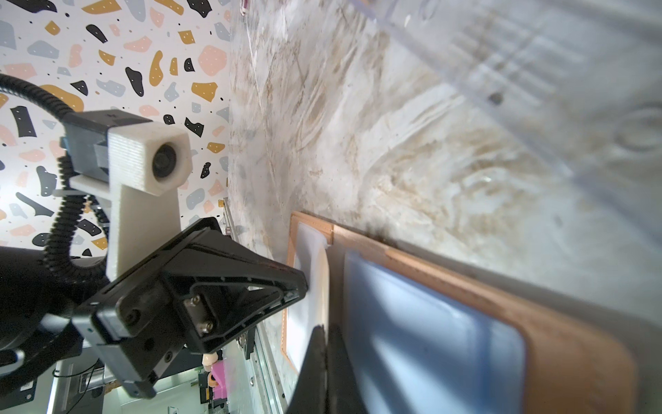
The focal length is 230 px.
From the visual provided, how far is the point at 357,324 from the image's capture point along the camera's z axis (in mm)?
107

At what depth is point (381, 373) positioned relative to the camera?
3.69 inches

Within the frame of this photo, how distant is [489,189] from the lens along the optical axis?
60 millimetres

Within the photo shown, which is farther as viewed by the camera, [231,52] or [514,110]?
[231,52]

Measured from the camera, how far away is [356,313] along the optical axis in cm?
10.7

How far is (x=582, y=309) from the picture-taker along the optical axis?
46mm

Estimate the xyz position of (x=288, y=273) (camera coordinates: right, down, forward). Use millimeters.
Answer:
(-24, 38, 141)

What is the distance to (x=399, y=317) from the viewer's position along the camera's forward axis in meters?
0.084

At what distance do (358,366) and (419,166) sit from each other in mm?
88

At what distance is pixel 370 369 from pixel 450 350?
45 mm

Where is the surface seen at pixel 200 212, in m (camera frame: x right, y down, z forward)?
(-0.346, 0.018, 0.633)

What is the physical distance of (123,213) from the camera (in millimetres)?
123

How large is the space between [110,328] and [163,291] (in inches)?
0.99

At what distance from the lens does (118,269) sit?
0.428 feet

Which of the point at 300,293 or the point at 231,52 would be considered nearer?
the point at 300,293

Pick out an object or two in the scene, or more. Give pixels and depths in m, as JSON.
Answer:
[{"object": "blue card", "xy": [429, 333], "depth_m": 0.073}]

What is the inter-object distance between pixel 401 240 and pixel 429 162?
1.12 inches
